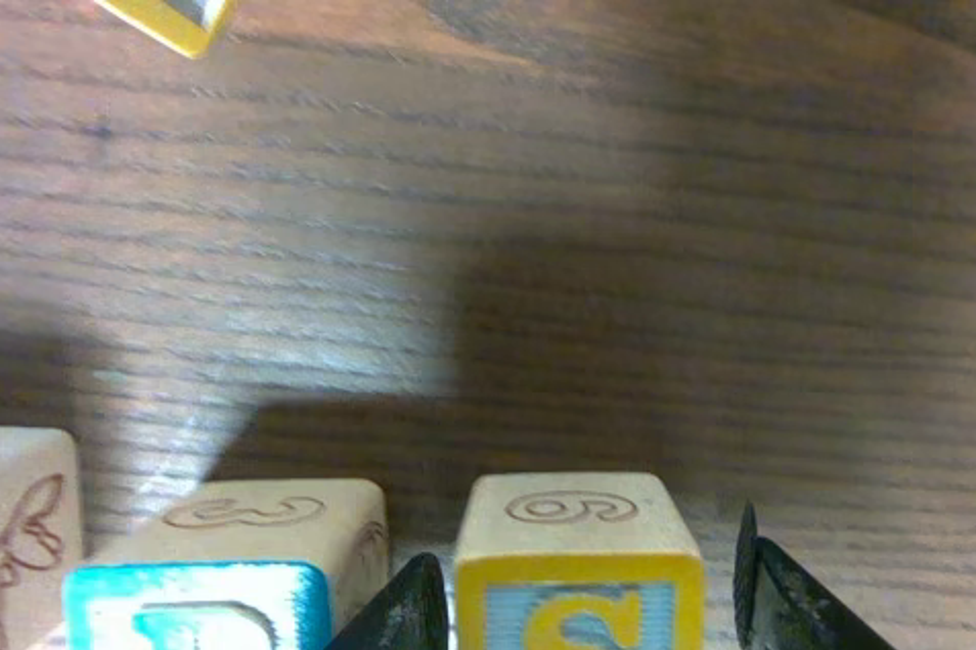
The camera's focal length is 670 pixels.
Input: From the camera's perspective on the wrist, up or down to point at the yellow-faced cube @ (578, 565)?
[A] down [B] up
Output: [B] up
